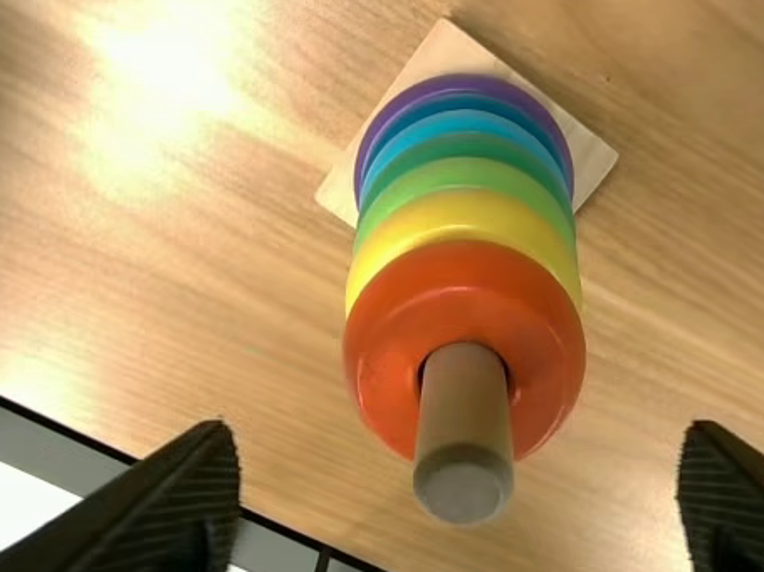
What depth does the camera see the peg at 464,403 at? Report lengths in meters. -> 0.099 m
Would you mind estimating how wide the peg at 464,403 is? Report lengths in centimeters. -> 1.4 cm
